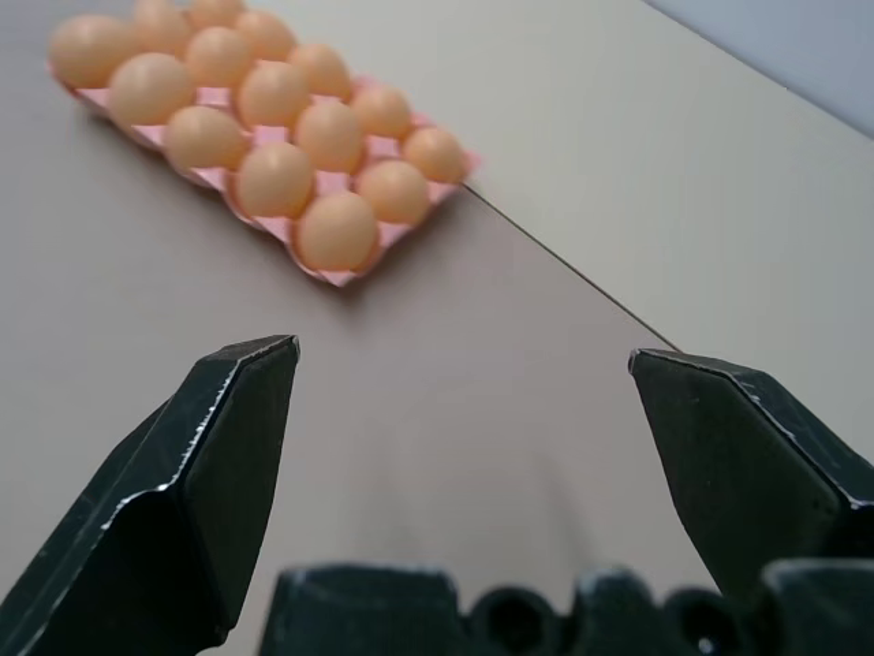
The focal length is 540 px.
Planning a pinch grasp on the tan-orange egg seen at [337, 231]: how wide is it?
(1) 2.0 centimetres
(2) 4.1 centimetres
2
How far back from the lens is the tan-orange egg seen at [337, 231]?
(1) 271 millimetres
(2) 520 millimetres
1
